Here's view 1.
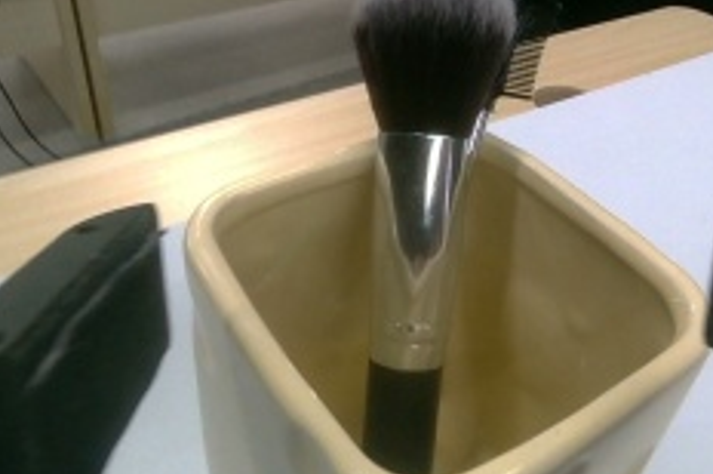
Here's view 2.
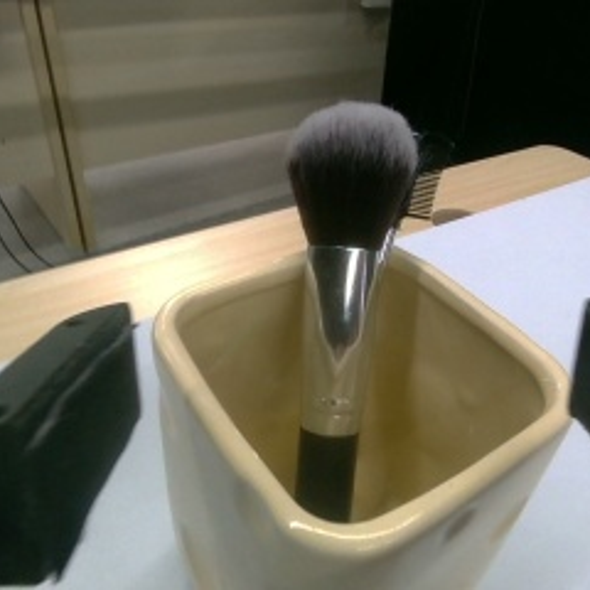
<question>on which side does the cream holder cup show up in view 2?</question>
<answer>right</answer>
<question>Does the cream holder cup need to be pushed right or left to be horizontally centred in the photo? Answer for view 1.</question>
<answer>left</answer>
